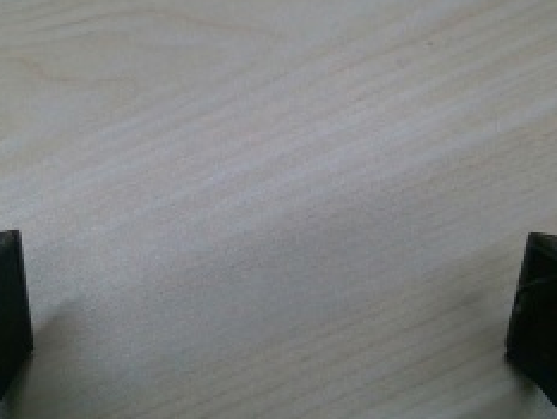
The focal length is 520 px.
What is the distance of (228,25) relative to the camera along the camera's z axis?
0.140m

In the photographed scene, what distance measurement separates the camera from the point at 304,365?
0.336 feet

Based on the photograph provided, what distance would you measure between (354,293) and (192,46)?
76 mm

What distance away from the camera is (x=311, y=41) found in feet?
0.458

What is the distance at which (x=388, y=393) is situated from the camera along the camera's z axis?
10.2 centimetres

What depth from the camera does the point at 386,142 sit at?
5.02 inches

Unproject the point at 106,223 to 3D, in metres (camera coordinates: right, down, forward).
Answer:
(-0.038, 0.003, 0.111)

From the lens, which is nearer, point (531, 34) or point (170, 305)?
point (170, 305)

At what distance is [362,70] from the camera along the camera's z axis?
0.448ft

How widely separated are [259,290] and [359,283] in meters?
0.021

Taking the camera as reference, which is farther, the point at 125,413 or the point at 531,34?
the point at 531,34

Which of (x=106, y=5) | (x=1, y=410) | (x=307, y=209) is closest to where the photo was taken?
(x=1, y=410)

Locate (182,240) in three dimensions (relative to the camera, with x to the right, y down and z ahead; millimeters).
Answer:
(-21, 7, 111)

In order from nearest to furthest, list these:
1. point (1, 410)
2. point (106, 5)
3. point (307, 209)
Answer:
point (1, 410), point (307, 209), point (106, 5)

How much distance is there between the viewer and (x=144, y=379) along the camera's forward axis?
0.097 meters

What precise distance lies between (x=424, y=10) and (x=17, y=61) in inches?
4.31

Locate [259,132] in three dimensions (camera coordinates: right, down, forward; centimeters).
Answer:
(-0.5, -1.8, 12.5)

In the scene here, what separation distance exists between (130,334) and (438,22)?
114mm

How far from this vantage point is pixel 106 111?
4.89 inches

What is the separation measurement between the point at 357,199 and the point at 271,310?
3.3 centimetres

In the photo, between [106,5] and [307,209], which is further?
[106,5]

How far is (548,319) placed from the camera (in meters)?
0.086

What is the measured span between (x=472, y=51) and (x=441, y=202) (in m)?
0.047
